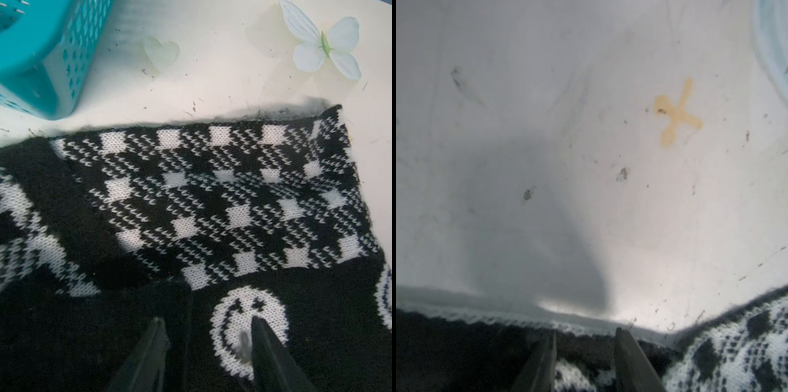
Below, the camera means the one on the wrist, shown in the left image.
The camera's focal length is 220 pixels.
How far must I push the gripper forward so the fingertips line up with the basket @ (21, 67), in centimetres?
Approximately 3.3 cm

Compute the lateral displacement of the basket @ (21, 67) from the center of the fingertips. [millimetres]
69 mm to the left

